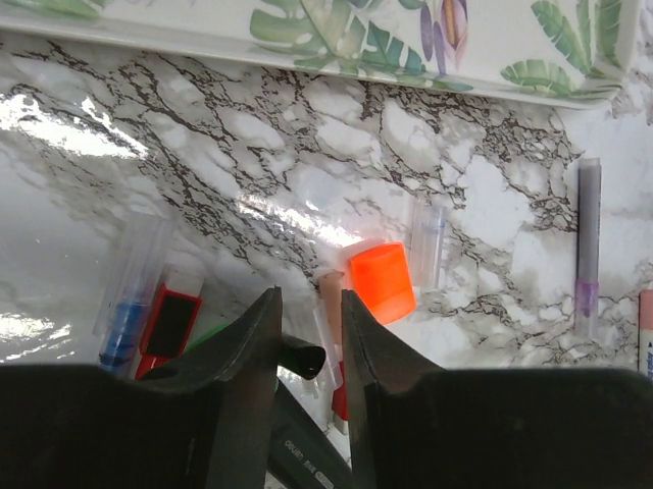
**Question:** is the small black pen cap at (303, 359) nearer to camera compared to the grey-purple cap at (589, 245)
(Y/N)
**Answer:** Y.

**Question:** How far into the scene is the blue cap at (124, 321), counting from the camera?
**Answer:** About 13.1 cm.

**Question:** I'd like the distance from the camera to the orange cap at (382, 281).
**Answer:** About 17.4 cm.

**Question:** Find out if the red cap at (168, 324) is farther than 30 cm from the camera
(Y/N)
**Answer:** N.

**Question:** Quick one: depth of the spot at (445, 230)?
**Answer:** About 20.4 cm.

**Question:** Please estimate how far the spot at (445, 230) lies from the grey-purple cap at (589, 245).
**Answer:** About 12.0 cm.

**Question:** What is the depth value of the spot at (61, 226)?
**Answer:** About 12.5 cm.

